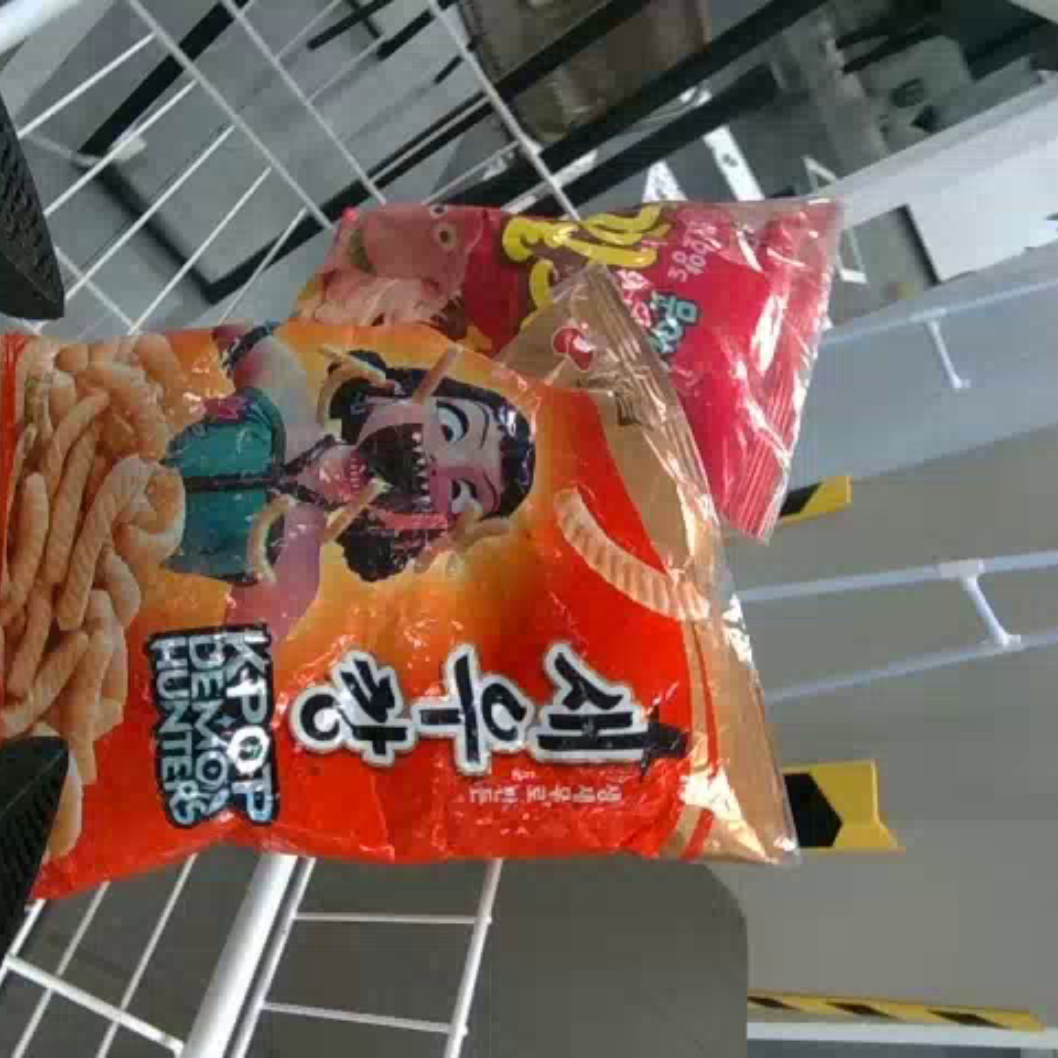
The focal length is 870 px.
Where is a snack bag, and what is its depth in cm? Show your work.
Pixel: (366, 594)
Edges: (360, 327), (386, 860)
Apparent span = sqrt((386 - 360)^2 + (860 - 327)^2) = 534 px
True span: about 14.2 cm
Distance = focal length * true span / apparent span = 870 * 14.2 / 534 = 23.1 cm
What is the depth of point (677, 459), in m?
0.236
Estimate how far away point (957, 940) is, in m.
1.393
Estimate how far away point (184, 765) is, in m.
0.222
